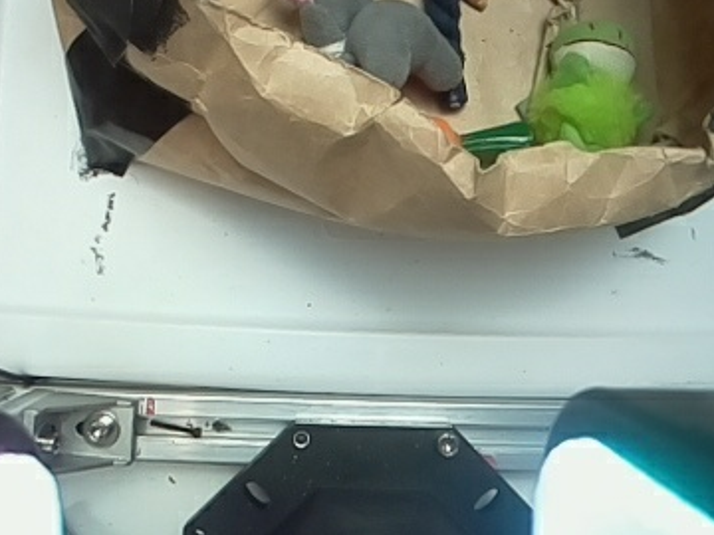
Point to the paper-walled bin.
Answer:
(266, 102)

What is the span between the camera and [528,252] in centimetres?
32.0

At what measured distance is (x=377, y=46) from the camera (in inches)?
9.79

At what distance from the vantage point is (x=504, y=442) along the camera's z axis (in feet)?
1.06

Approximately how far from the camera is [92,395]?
304 millimetres

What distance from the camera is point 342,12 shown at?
257 mm

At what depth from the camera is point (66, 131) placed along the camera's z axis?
0.971 ft

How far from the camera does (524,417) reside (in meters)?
0.32
